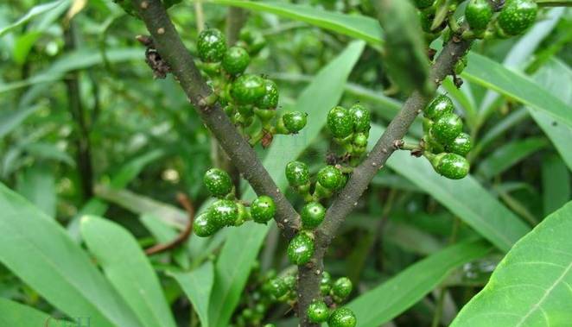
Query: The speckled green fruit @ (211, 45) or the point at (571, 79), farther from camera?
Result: My answer is the point at (571, 79).
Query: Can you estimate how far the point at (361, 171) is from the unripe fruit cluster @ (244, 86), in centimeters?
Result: Best guess: 4.6 centimeters.
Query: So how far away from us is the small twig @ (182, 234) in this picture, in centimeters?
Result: 40.5 centimeters, roughly.
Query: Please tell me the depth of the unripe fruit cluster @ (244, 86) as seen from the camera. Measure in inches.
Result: Close to 9.4 inches.
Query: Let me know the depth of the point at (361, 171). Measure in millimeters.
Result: Roughly 264 millimeters.
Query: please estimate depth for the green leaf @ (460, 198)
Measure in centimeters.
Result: Its depth is about 37.6 centimeters.
